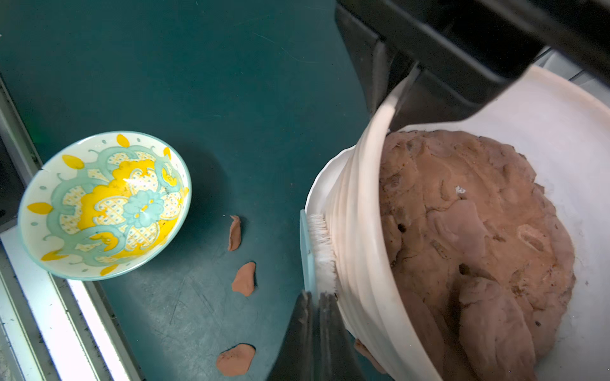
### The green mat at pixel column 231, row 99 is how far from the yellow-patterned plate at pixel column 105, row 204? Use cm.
About 18.8cm

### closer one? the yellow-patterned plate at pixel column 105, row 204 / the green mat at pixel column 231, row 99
The yellow-patterned plate

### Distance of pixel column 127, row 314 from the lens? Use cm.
About 21.3cm

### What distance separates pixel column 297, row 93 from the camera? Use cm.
About 32.5cm

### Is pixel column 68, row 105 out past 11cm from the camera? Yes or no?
Yes

